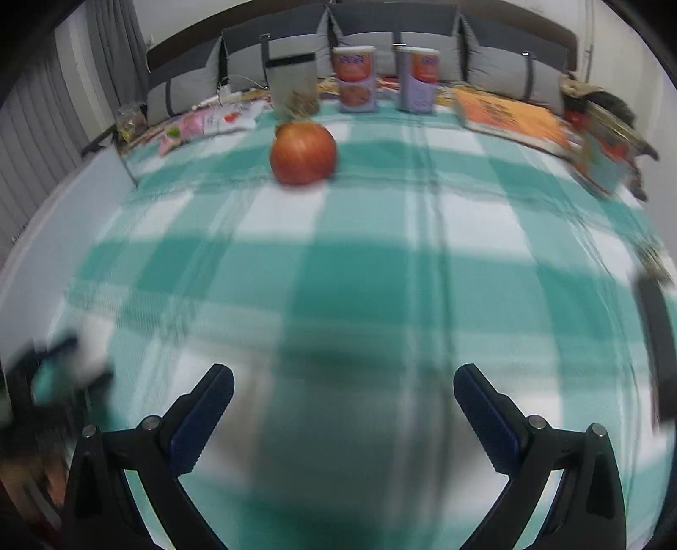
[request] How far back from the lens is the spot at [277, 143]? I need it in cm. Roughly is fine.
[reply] 21 centimeters
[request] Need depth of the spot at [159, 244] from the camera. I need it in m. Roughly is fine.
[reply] 0.22 meters
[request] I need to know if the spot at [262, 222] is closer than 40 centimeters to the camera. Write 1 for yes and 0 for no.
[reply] 1
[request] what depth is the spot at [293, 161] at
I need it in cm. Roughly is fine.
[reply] 20 centimeters
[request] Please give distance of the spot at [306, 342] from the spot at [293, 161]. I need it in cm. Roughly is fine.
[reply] 15 centimeters
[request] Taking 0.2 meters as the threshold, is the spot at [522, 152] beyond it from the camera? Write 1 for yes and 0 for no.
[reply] 1
